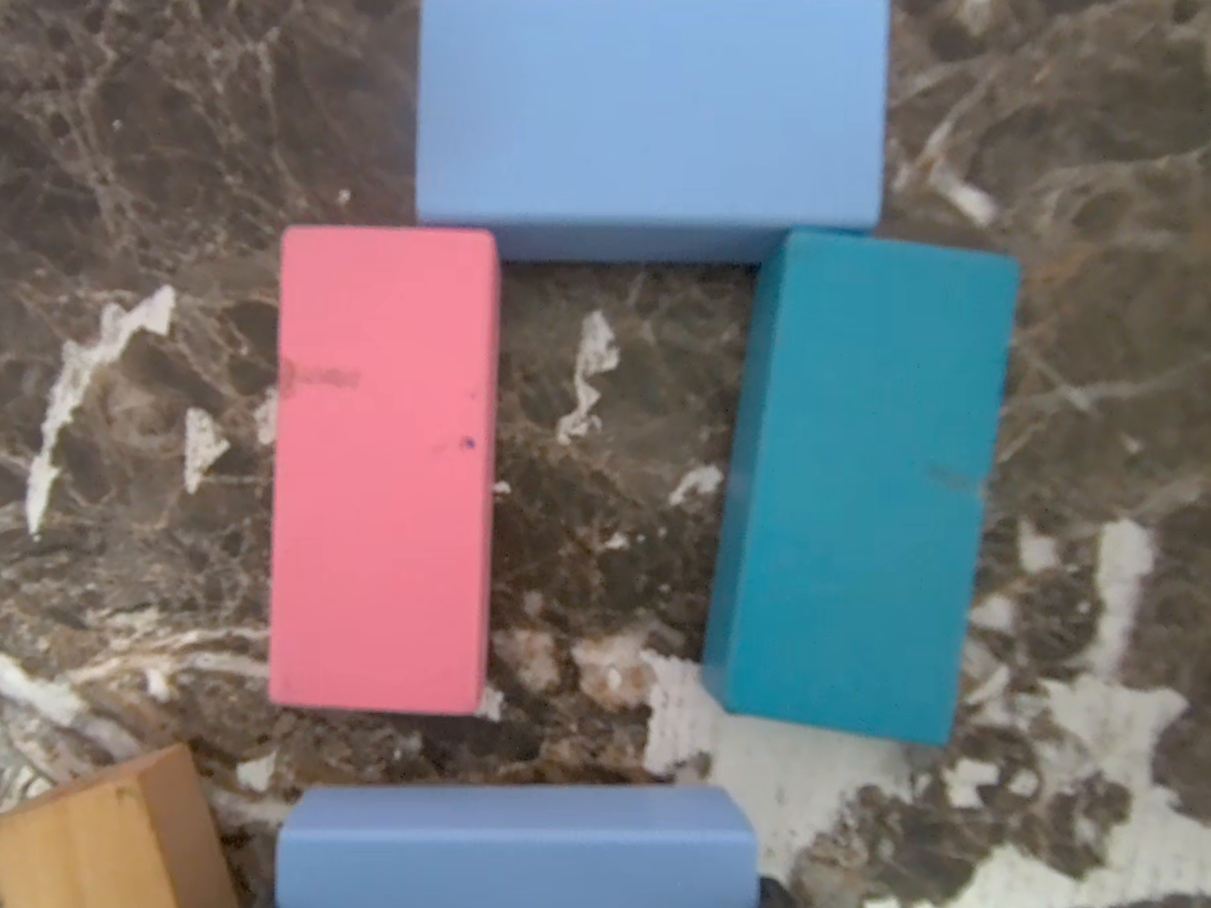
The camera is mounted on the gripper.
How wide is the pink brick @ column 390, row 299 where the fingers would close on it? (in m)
About 0.029 m across.
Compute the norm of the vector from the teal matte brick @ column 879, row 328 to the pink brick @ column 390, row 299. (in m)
I get 0.064 m.
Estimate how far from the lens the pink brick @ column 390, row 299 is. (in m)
The camera is 0.090 m from the pink brick @ column 390, row 299.
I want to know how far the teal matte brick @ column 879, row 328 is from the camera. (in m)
That's 0.087 m.
